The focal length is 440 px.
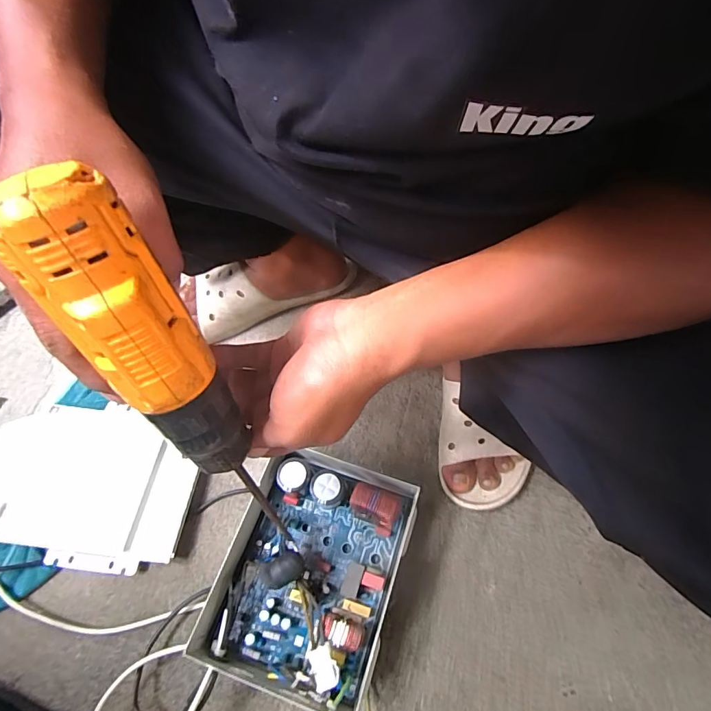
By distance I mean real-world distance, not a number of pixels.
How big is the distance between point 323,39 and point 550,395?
24.0 cm

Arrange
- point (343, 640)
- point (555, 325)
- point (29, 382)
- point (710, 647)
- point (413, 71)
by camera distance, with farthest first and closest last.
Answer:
point (29, 382)
point (710, 647)
point (343, 640)
point (555, 325)
point (413, 71)

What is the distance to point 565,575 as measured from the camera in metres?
0.48

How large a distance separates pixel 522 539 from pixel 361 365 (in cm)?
37.6

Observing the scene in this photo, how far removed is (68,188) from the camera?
169mm

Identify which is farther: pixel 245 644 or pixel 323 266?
pixel 323 266

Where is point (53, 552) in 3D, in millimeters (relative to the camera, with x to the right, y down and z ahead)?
(-324, 212, 490)

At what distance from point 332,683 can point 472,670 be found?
0.17m

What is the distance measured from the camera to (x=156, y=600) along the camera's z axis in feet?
1.60

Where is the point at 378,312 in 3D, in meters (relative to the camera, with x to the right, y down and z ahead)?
(0.014, -0.025, 0.250)

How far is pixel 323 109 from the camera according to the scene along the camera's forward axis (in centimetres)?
22.3

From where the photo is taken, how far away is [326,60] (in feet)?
0.71

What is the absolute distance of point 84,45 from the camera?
9.85 inches

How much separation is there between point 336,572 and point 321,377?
0.941 ft

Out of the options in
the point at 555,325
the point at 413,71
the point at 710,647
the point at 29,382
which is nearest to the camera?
the point at 413,71

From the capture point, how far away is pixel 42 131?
8.43 inches

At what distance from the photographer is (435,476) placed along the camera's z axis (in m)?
0.53

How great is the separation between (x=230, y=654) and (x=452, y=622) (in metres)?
0.23

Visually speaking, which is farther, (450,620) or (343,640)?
(450,620)

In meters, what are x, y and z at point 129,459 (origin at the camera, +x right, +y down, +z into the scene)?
(-0.268, 0.124, 0.537)

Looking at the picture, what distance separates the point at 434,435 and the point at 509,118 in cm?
42.6

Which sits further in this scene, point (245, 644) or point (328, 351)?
point (245, 644)

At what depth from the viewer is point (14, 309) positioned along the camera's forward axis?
63.9 cm
